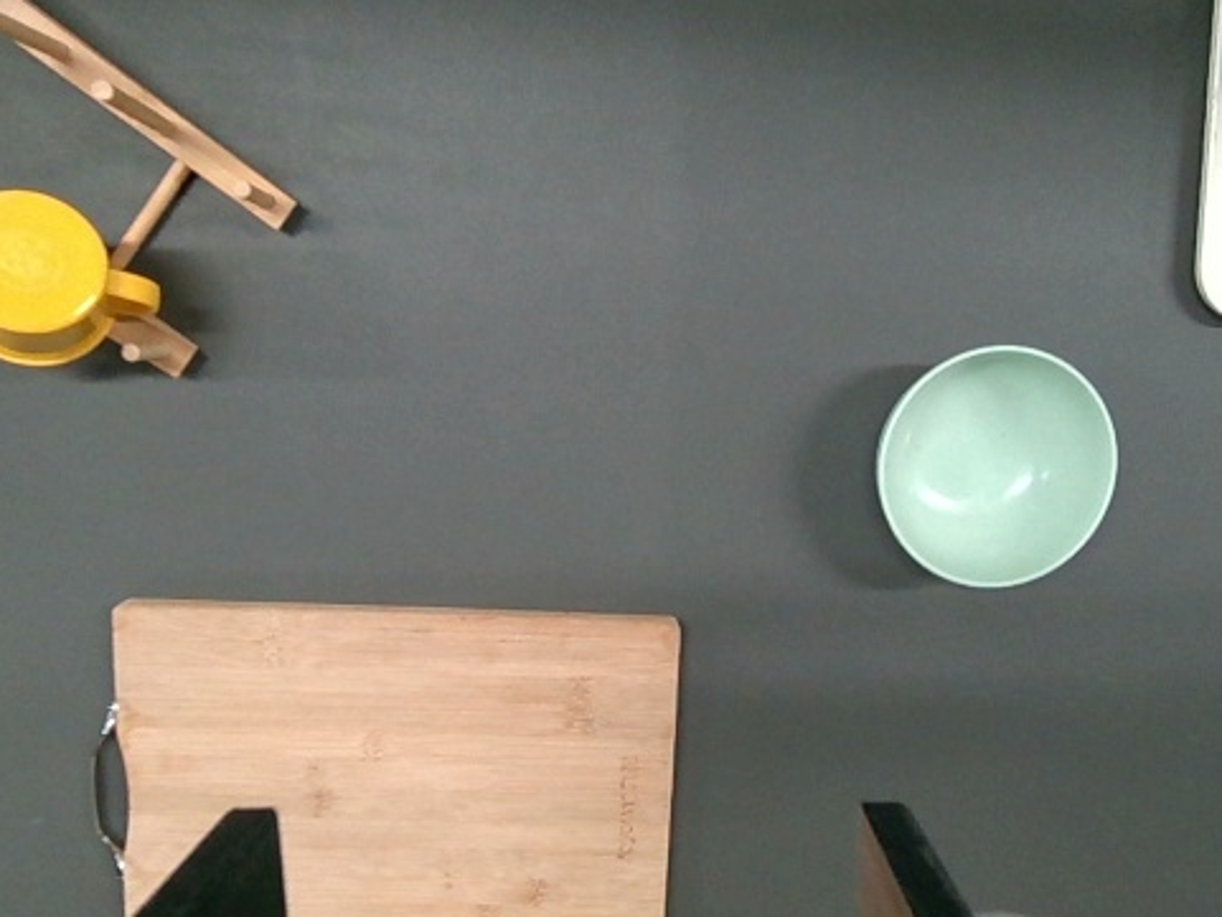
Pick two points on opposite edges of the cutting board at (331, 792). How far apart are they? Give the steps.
Actual size ≈ 32.6 cm
Edge pixels: (128, 787), (669, 802)
Apparent size = √((669 - 128)² + (802 - 787)²) = 541 px
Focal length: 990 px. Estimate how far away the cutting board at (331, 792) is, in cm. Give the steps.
Depth = focal length · actual size / apparent size = 990 · 32.6 / 541 = 59.7 cm
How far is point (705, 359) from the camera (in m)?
0.575
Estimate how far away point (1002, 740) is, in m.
0.621
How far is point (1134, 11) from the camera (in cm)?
55.9
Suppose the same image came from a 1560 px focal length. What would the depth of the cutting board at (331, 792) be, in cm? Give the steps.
Depth = focal length · actual size / apparent size = 1560 · 32.6 / 541 = 94.0 cm
